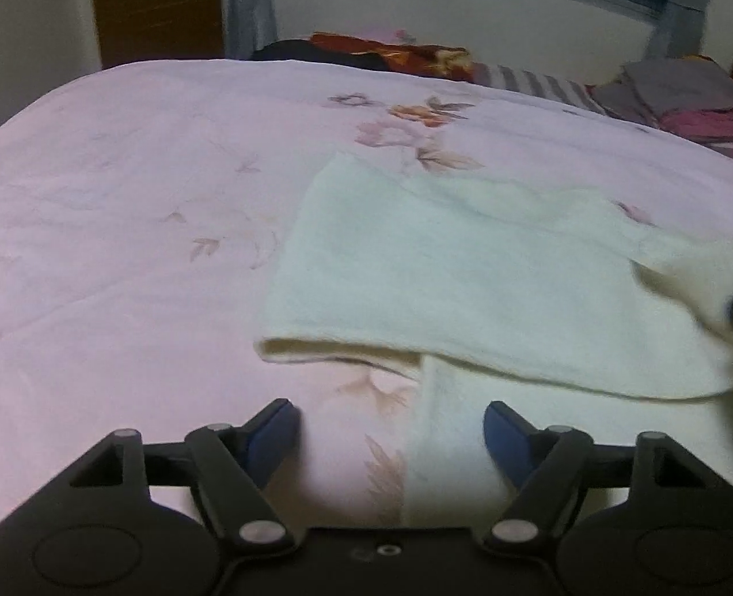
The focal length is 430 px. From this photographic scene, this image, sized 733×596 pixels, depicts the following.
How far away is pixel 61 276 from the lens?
19.9cm

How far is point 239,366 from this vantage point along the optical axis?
16.8 centimetres

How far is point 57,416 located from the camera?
5.55 inches

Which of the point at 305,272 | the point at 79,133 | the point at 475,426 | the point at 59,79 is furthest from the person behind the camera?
the point at 59,79

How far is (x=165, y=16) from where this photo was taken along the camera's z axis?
1597 millimetres

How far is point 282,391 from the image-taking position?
0.161 metres

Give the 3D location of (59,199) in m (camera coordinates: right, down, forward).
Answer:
(-0.231, -0.074, 0.254)

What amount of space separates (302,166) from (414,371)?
181mm

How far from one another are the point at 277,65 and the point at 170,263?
367 mm

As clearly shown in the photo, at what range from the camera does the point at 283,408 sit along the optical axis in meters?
0.137

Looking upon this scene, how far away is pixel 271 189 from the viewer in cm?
26.7

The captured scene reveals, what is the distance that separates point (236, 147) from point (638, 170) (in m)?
0.348

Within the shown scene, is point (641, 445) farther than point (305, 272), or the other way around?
point (305, 272)

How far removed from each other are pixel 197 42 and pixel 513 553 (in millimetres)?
2235

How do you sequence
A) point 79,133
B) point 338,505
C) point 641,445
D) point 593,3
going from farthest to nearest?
point 593,3 > point 79,133 > point 338,505 > point 641,445

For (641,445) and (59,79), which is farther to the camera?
(59,79)

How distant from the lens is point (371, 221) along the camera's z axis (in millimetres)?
223

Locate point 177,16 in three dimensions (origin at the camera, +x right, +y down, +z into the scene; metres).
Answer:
(-0.938, -1.360, 1.599)

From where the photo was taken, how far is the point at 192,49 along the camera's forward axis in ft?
5.629

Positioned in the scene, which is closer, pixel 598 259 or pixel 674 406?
pixel 674 406

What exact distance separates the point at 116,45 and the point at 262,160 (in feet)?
7.551

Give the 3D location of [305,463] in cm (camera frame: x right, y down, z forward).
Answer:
(-2.2, 5.7, 14.0)

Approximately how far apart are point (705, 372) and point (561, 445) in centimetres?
14.8
